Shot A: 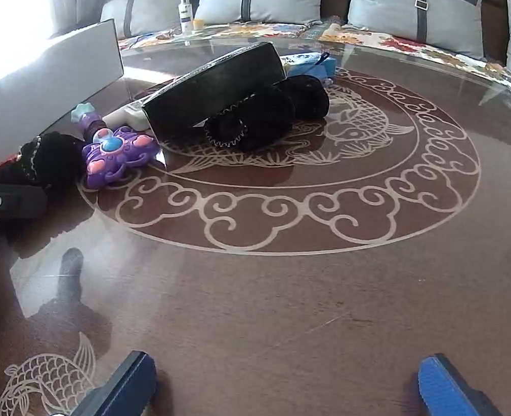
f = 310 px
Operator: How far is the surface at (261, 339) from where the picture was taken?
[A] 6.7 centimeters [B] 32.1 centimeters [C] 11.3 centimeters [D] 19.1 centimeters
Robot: [C] 11.3 centimeters
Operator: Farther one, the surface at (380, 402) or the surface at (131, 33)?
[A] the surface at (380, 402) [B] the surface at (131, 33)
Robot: [B] the surface at (131, 33)
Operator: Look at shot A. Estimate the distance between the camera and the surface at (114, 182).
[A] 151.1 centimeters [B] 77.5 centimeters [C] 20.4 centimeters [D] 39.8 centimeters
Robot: [C] 20.4 centimeters
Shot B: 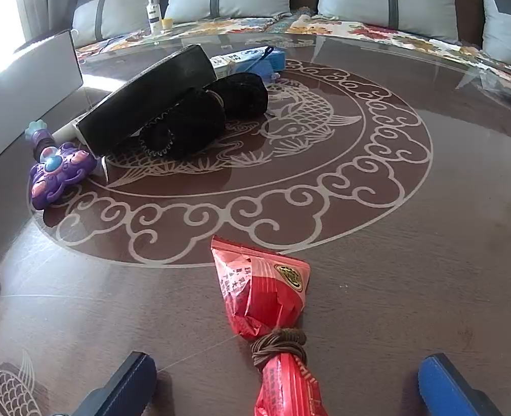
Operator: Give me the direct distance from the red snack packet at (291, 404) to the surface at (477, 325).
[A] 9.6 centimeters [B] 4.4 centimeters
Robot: [A] 9.6 centimeters
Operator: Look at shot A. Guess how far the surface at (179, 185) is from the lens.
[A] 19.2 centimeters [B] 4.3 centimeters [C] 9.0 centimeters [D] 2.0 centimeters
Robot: [A] 19.2 centimeters
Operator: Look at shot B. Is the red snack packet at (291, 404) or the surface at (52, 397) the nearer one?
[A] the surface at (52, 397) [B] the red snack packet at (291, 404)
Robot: [B] the red snack packet at (291, 404)
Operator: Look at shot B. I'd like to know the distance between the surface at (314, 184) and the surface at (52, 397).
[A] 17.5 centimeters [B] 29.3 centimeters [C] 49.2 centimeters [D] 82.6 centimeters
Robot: [A] 17.5 centimeters
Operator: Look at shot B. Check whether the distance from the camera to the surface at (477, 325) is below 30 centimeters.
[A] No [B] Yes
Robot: [B] Yes
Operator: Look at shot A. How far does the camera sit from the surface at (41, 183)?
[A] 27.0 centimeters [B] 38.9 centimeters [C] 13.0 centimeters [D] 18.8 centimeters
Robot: [D] 18.8 centimeters
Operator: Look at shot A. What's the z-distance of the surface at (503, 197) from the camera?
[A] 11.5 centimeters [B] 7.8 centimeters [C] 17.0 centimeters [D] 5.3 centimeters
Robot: [C] 17.0 centimeters
